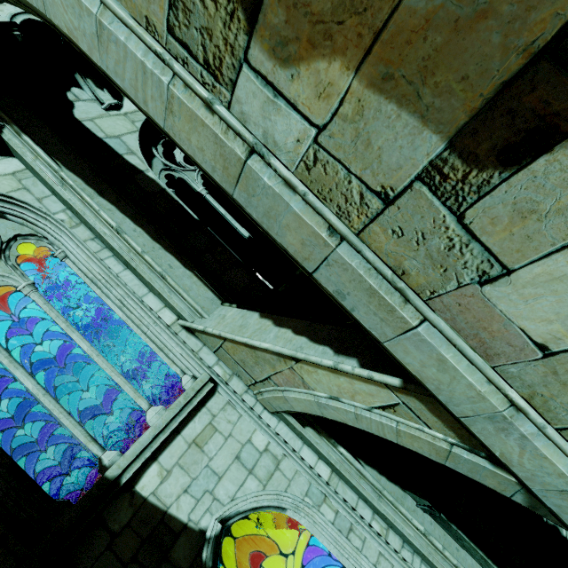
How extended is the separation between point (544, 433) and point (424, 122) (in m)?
2.33

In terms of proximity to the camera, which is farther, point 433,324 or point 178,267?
point 178,267

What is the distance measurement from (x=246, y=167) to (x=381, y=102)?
1065 millimetres

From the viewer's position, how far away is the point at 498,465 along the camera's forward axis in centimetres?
264

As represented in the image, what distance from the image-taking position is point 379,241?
79.8 inches

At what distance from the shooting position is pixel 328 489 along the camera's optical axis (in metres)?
5.00

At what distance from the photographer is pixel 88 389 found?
11.9m

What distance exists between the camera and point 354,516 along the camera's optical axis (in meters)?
4.99

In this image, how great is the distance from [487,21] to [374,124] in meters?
0.59

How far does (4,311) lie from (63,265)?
8.83 feet

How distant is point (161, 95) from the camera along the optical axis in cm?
229

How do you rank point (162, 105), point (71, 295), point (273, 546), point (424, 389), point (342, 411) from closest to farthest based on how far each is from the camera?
point (162, 105), point (424, 389), point (342, 411), point (71, 295), point (273, 546)

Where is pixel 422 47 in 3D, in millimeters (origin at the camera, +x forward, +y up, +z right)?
(1339, 1115, 655)

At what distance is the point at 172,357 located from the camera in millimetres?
5156

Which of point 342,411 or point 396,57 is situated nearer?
point 396,57

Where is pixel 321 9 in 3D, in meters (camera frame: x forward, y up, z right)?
(1.47, 1.42, 0.20)

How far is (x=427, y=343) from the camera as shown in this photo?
7.21 feet

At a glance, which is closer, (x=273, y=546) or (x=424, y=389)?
(x=424, y=389)

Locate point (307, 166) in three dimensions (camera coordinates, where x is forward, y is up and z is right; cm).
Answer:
(201, 83, 17)

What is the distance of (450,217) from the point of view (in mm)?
1683

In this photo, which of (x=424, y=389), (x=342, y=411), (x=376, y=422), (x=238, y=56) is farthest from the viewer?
(x=342, y=411)

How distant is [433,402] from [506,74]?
100 inches

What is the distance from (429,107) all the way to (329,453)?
5.24m
